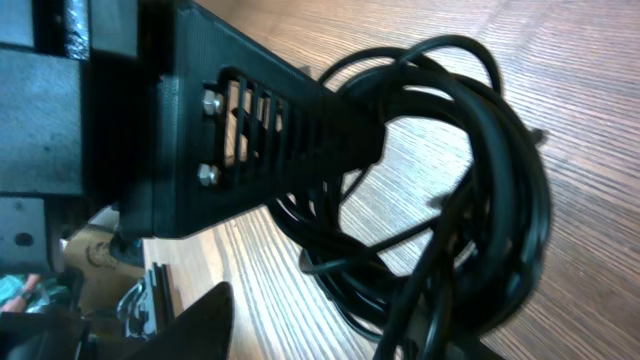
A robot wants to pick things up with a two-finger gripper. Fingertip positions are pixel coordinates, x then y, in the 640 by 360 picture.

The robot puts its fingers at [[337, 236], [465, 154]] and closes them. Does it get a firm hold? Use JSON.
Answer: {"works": false, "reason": "finger_hits_object"}

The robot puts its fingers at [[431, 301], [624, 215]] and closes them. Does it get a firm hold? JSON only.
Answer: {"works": true}

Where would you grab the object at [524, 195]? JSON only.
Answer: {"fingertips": [[378, 121], [602, 171]]}

